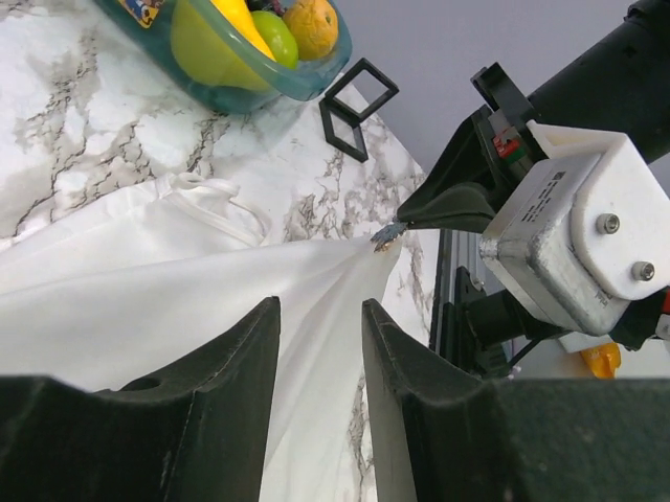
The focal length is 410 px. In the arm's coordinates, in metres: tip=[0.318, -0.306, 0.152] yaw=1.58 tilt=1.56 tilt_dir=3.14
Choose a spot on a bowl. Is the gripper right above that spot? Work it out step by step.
Bowl: pixel (184, 36)
Spot straight below the gripper: (160, 401)
Offset right in the image ≈ -0.075 m (as if seen from straight overhead; perspective puts the point's pixel right of the landing spot)
Offset up in the image ≈ 0.248 m
Image right, in the arm's axes = (cos(yaw), sin(yaw)) = (cos(1.58), sin(1.58)) = (-0.009, 1.000)
Image up, in the arm's axes = (-sin(yaw), cos(yaw)) = (-1.000, -0.009)
Move = offset right × image right + offset up × image up = -0.075 × (-0.009, 1.000) + 0.248 × (-1.000, -0.009) = (-0.247, -0.077) m
Goal = tip + move = (0.318, -0.306) + (-0.247, -0.077) = (0.071, -0.383) m
Distance to move = √((-0.247)² + (-0.077)²) = 0.259 m
Lined up (within 0.02 m)? 0.259 ≥ 0.02, so no
